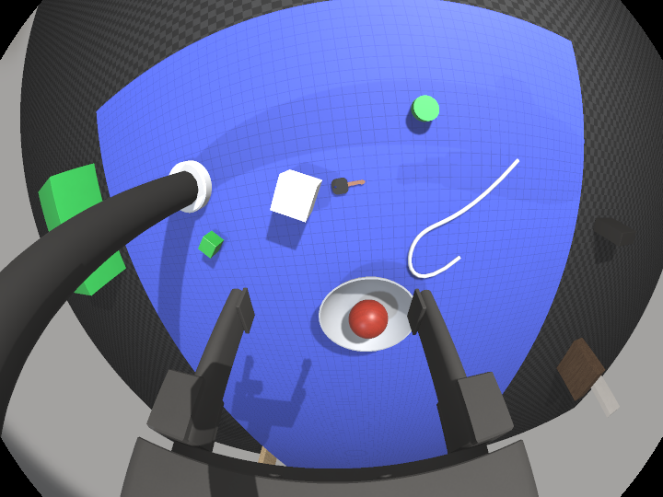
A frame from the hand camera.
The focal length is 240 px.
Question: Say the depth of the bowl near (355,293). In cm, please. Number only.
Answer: 40.9

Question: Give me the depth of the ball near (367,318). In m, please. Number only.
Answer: 0.357

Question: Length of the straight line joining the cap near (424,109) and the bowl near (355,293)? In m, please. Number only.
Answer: 0.314

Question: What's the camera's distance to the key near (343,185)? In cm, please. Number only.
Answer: 33.3

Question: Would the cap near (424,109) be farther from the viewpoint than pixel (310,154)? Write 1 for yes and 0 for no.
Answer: 0

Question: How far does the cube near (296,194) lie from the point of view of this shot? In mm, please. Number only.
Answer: 297

